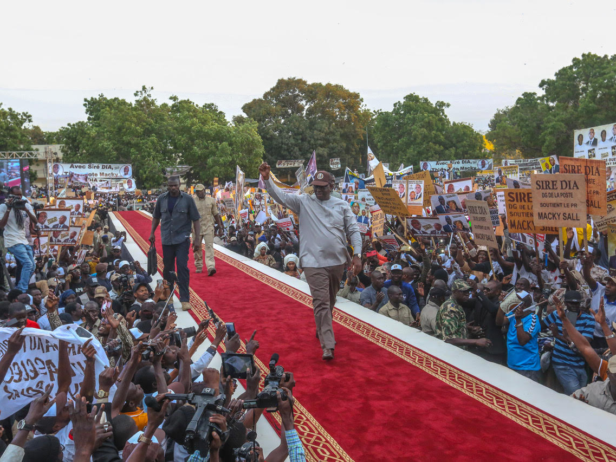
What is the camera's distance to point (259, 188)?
2144 centimetres

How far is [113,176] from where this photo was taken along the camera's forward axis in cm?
3148

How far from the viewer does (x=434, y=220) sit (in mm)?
9882

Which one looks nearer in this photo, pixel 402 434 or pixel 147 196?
pixel 402 434

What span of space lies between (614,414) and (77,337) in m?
4.07

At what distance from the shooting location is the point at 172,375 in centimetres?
456

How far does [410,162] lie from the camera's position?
5233cm

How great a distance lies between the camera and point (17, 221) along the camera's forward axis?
8150 mm

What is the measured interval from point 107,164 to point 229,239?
17.5 metres

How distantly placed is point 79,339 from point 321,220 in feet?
8.77

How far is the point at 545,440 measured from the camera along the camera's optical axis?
12.6ft

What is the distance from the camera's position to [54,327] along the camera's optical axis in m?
5.85

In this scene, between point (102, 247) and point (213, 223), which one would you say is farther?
point (102, 247)

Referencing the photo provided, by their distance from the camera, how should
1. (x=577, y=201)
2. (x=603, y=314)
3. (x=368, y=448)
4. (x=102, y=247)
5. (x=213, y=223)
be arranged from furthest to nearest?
(x=102, y=247) → (x=213, y=223) → (x=577, y=201) → (x=603, y=314) → (x=368, y=448)

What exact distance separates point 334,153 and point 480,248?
1906 inches

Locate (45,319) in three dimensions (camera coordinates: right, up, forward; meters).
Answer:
(-2.79, -0.94, 5.95)

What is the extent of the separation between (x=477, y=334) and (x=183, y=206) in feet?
13.7

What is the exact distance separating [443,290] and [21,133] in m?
57.8

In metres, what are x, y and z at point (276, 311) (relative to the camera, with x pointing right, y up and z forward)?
(-0.44, -1.10, 7.58)

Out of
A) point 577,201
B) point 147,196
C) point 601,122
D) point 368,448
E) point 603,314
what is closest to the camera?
point 368,448

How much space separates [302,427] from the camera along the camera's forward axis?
13.9 feet

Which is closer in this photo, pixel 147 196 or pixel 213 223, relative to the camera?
pixel 213 223

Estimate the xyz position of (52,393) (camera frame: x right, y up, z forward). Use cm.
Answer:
(-186, -119, 409)
